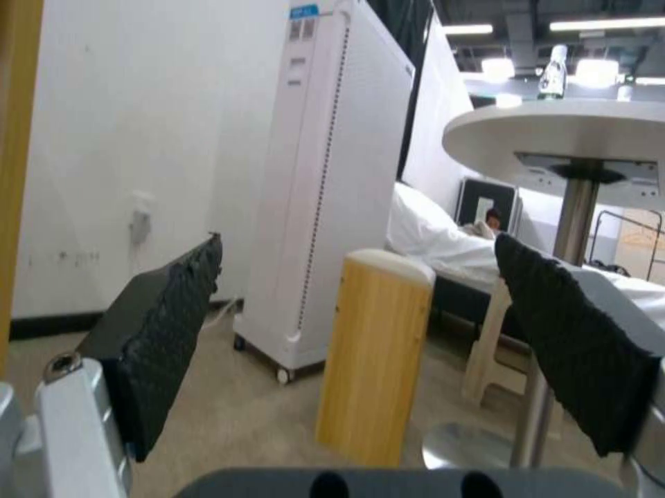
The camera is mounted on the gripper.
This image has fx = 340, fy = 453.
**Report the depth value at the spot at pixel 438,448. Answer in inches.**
About 39.9 inches.

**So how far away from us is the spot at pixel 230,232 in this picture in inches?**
About 62.8 inches.

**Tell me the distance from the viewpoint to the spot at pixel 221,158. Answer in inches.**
About 58.4 inches.

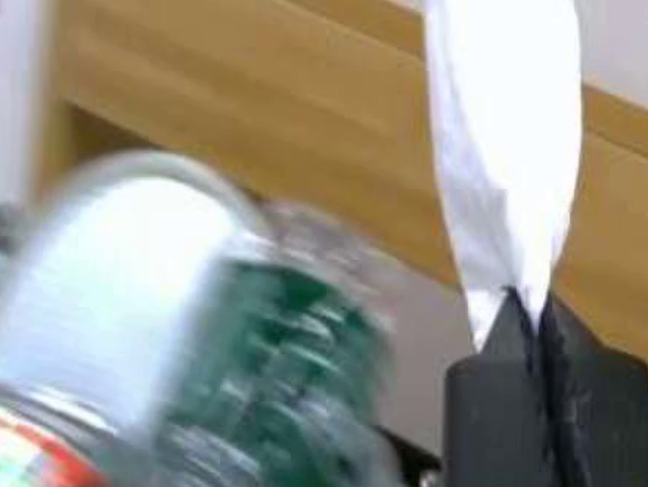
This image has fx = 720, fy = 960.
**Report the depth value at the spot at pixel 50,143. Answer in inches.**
About 17.3 inches.

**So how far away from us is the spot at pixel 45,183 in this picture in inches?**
About 17.4 inches.

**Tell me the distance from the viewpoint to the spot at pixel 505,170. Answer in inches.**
About 5.3 inches.

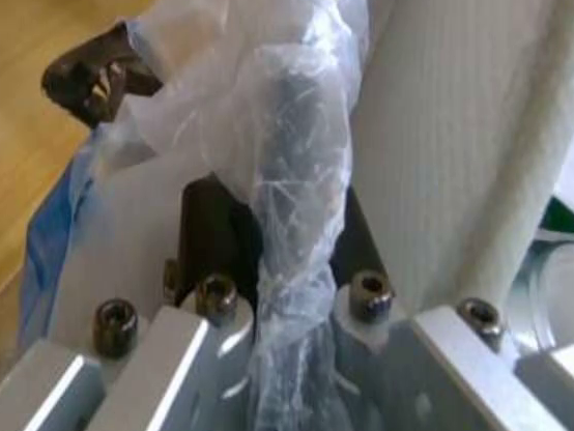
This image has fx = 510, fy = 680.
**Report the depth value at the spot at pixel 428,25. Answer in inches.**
About 5.5 inches.

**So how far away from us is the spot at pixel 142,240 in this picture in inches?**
About 5.3 inches.

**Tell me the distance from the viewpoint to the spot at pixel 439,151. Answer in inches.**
About 5.3 inches.

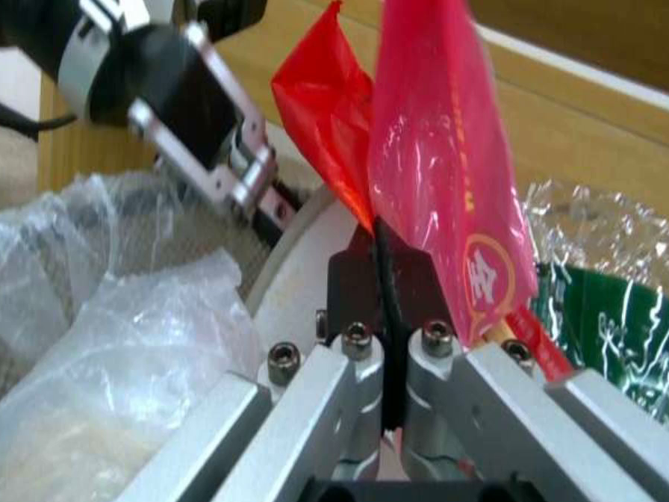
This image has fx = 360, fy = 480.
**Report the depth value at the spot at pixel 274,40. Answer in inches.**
About 10.9 inches.

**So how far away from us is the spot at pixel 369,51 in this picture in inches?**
About 10.3 inches.

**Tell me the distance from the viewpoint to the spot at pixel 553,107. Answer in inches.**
About 9.2 inches.

